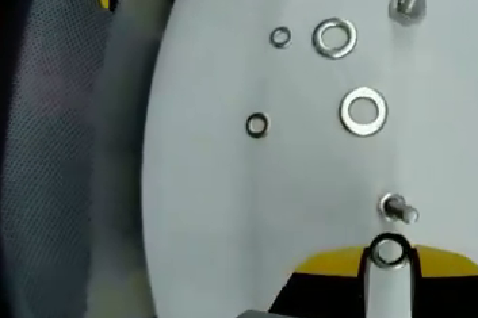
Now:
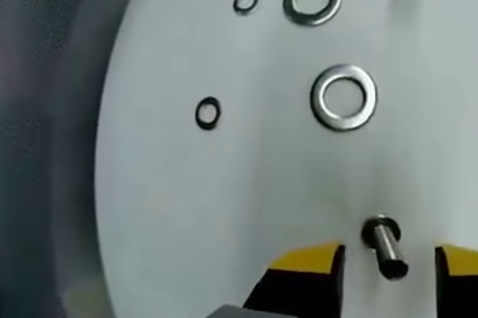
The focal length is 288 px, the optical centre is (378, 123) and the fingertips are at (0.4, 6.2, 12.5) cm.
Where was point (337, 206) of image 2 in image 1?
[359, 202]
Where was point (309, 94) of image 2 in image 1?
[337, 109]
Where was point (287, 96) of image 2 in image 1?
[319, 112]
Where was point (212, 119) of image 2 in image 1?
[261, 130]
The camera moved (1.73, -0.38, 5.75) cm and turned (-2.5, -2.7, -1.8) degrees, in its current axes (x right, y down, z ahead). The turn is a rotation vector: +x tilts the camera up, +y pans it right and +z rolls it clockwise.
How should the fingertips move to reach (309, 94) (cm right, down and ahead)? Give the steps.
In image 1: (337, 109)
Lens distortion: small
Without the rotation = (337, 109) rotated by (2.5, 2.7, 1.8) degrees = (351, 95)
Shift in x = 351 - 309 = 42 px
Pixels from centre = 351 - 378 = -27 px
Depth = (focal length * move right - pixels from centre * move ahead) / shift = (288 * 1.73 - (-27) * 5.75) / 42 = (498.24 - (-155.25)) / 42 = 653.49 / 42 = 15.6 cm
Right of the camera = (x - centre x) * depth / focal length = (309 - 378) * 15.6 / 288 = -3.7 cm
Down from the camera = (y - centre y) * depth / focal length = (94 - 123) * 15.6 / 288 = -1.6 cm
From the fingertips = (right, down, depth) - fingertips = (-3.7, -1.6, 15.6) - (0.4, 6.2, 12.5) = (-4.1, -7.8, 3.1) cm
Between the fingers? no
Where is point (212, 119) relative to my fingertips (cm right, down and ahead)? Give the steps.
In image 1: (261, 130)
Lens distortion: too large to triangulate
Depth by eye ~ 14.6 cm
Right of the camera ~ -9.6 cm
Down from the camera ~ -0.2 cm
From the fingertips = (right, down, depth) - fingertips = (-9.6, -0.2, 14.6) - (0.4, 6.2, 12.5) = (-10.0, -6.4, 2.1) cm
Between the fingers? no
